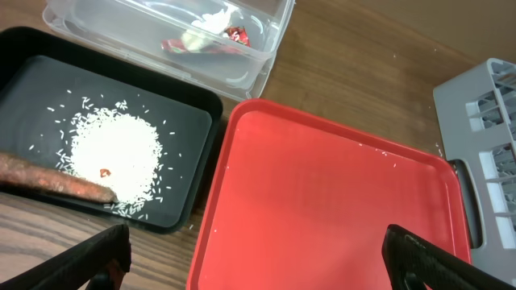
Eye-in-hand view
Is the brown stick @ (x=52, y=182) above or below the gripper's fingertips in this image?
In the image, the brown stick @ (x=52, y=182) is above the gripper's fingertips.
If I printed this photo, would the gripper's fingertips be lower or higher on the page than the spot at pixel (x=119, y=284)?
In the photo, the gripper's fingertips appear higher than the spot at pixel (x=119, y=284).
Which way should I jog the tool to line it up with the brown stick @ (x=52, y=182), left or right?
Left for the brown stick @ (x=52, y=182).
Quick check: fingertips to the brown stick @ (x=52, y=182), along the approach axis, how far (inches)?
That'd be 6.2 in.
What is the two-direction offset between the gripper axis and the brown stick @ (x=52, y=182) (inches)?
It's 8.5 in to the left and 3.3 in down.
